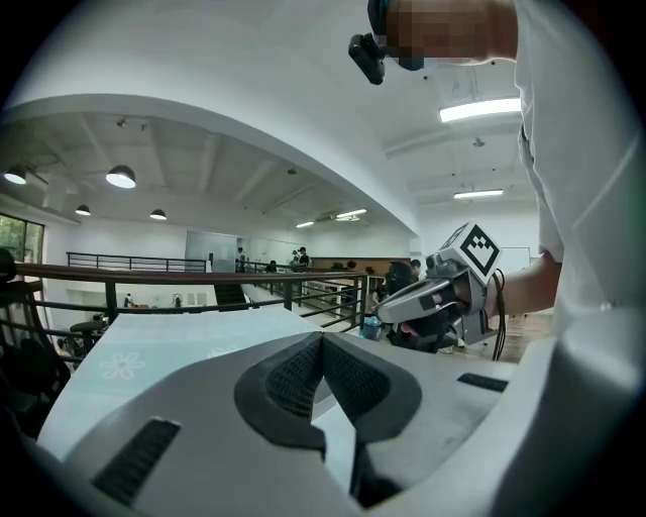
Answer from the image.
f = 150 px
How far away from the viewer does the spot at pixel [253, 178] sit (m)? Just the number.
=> 4.15
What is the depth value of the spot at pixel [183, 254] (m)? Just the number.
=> 4.79
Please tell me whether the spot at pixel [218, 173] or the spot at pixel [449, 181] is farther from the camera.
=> spot at pixel [218, 173]
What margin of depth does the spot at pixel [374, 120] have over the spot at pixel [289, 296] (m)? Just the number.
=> 0.81
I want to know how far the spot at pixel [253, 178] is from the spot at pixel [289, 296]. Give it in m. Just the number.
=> 4.40
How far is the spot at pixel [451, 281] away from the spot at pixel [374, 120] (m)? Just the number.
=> 3.26
